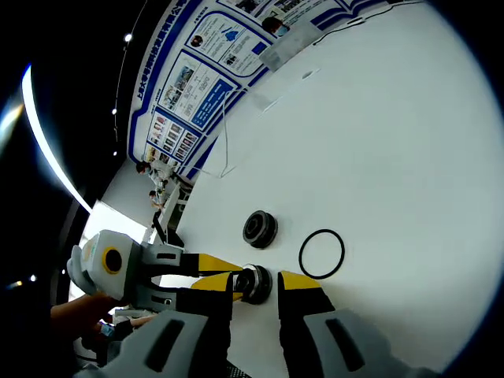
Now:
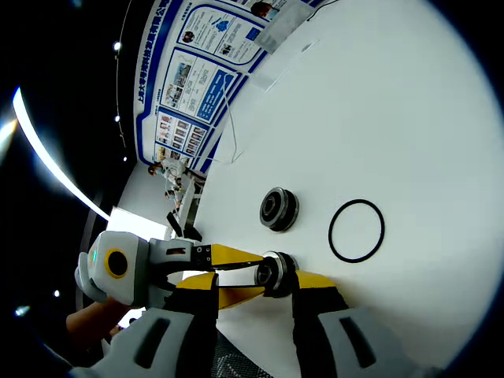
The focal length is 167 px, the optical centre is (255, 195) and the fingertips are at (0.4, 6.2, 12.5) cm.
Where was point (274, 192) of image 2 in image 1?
[257, 214]
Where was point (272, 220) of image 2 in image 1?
[253, 238]
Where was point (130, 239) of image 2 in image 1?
[125, 239]
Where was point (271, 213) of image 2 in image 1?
[253, 232]
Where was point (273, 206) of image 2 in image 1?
[256, 226]
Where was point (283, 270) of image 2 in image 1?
[259, 281]
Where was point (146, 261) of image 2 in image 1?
[137, 261]
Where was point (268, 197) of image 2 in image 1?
[252, 218]
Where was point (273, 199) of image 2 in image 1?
[256, 220]
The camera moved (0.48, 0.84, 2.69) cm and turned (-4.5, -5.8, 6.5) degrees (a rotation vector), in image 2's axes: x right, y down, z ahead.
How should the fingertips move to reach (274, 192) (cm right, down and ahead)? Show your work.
Match in image 1: (257, 214)
Lens distortion: small
Corrected for the turn = (257, 214) rotated by (4.5, 5.8, -6.5) degrees = (275, 200)
Parallax in y = 200 - 192 = 8 px, too small to triangulate
Depth by eye: about 16.9 cm
Right of the camera = (x - centre x) * depth / focal length = (274 - 255) * 16.9 / 167 = 1.9 cm
Down from the camera = (y - centre y) * depth / focal length = (192 - 195) * 16.9 / 167 = -0.3 cm
Offset = (right, down, depth) - fingertips = (1.9, -0.3, 16.9) - (0.4, 6.2, 12.5) = (1.5, -6.5, 4.4) cm
Would the fingertips close on that exact spot? no
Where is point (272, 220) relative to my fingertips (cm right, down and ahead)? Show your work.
Match in image 1: (253, 238)
Lens distortion: small
Corrected for the turn = (253, 238) rotated by (4.5, 5.8, -6.5) degrees = (274, 223)
Parallax in y = 223 - 220 = 3 px, too small to triangulate
Depth by eye: about 15.9 cm
Right of the camera = (x - centre x) * depth / focal length = (272 - 255) * 15.9 / 167 = 1.6 cm
Down from the camera = (y - centre y) * depth / focal length = (220 - 195) * 15.9 / 167 = 2.4 cm
Offset = (right, down, depth) - fingertips = (1.6, 2.4, 15.9) - (0.4, 6.2, 12.5) = (1.2, -3.8, 3.4) cm
Would the fingertips close on that exact spot? no
